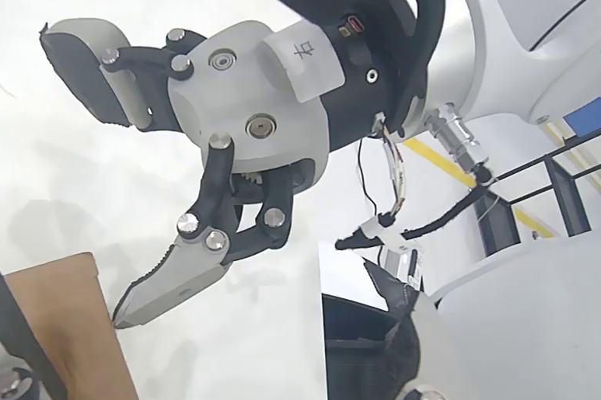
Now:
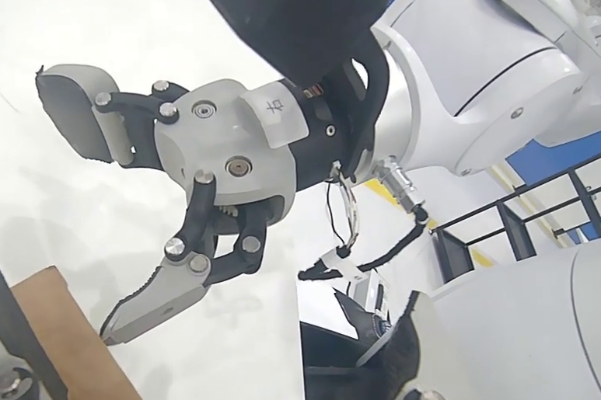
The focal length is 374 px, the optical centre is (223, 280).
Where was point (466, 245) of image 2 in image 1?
[509, 204]
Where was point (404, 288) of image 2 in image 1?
[440, 252]
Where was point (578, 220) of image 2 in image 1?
out of view
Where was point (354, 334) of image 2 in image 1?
[383, 305]
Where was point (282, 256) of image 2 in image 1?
[306, 230]
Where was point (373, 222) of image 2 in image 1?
[408, 182]
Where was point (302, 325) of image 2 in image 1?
[326, 298]
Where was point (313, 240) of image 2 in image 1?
[343, 204]
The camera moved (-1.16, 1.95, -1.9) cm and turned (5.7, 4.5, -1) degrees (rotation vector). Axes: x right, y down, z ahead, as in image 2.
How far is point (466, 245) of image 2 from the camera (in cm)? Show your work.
In image 1: (509, 204)
Lens distortion: too large to triangulate
Depth: about 237.8 cm
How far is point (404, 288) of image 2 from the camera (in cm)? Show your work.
In image 1: (440, 252)
Lens distortion: small
Without the rotation = (440, 252) rotated by (-5.7, -4.5, 1) degrees = (402, 293)
Parallax in y = 293 - 288 = 5 px, too small to triangulate
Depth: about 181.1 cm
